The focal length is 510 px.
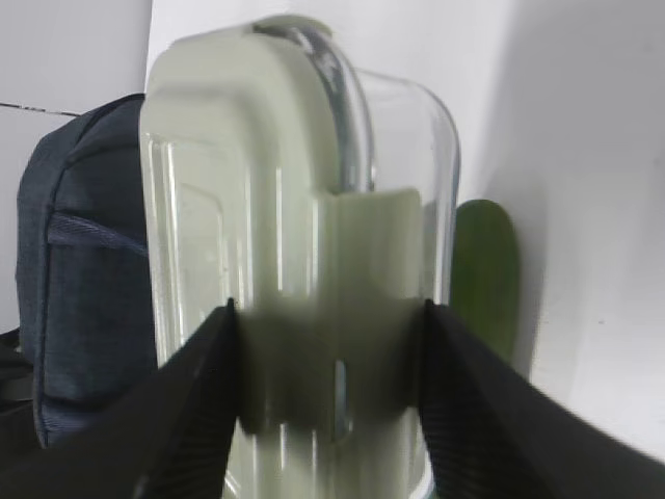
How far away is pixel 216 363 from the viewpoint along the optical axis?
0.300 ft

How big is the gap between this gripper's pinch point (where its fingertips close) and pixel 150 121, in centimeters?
7.3

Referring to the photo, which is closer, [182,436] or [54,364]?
[182,436]

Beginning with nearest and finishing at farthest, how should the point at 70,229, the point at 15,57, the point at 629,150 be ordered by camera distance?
the point at 629,150, the point at 70,229, the point at 15,57

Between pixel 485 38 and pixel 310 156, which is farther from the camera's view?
pixel 485 38

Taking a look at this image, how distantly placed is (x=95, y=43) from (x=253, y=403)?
770 millimetres

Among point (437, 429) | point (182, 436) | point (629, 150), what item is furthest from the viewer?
point (629, 150)

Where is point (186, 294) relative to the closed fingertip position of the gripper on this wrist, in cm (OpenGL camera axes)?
(-3.8, 0.8, -1.5)

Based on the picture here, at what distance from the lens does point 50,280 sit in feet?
0.894

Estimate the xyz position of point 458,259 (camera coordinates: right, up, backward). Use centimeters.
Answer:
(5.7, -1.3, -23.6)

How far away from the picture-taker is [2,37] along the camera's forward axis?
2.197ft

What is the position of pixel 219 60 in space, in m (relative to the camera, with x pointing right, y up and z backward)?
(-0.025, 0.036, -0.110)

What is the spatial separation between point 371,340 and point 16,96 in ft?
2.530

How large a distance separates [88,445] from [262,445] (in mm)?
52

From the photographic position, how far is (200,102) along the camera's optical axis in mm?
112

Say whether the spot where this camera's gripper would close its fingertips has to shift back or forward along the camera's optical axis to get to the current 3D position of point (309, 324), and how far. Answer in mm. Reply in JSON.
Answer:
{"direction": "back", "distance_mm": 25}

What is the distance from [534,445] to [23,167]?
31.66 inches

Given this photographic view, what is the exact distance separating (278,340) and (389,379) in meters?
0.023

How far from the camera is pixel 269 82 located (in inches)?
3.81

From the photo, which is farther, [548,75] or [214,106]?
[548,75]

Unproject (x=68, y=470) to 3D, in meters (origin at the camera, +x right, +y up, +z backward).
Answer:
(-0.032, -0.028, -0.061)

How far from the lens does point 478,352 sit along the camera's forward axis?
9.3cm

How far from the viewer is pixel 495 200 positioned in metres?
0.266

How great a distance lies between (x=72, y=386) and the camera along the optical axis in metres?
0.273

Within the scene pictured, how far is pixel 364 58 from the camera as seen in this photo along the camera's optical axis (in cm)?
36.2

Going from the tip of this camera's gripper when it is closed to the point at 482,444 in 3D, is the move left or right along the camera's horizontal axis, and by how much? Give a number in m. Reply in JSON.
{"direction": "right", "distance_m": 0.023}
